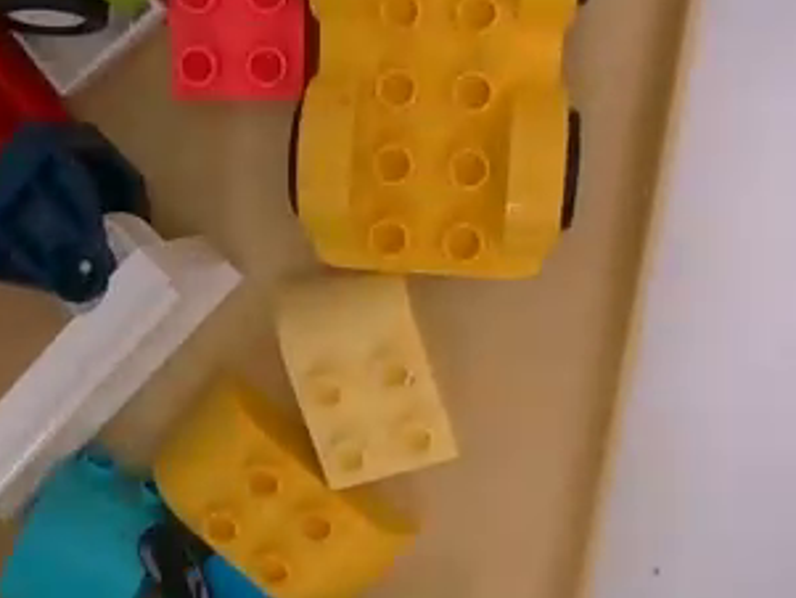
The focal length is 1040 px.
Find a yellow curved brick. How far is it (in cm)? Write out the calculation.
Location: (273, 506)
Edges: (180, 422), (375, 584)
Apparent span = sqrt((375 - 180)^2 + (584 - 422)^2) = 254 px
True span ≈ 6.3 cm
Depth = focal length * true span / apparent span = 1040 * 6.3 / 254 = 25.8 cm
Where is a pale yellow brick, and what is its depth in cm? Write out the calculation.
Location: (363, 382)
Edges: (330, 280), (393, 473)
Apparent span = sqrt((393 - 330)^2 + (473 - 280)^2) = 203 px
True span ≈ 4.7 cm
Depth = focal length * true span / apparent span = 1040 * 4.7 / 203 = 24.1 cm
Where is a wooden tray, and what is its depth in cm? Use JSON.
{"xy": [548, 414], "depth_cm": 25.3}
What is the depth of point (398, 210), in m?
0.225
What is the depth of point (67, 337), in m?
0.228
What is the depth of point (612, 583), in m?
0.261
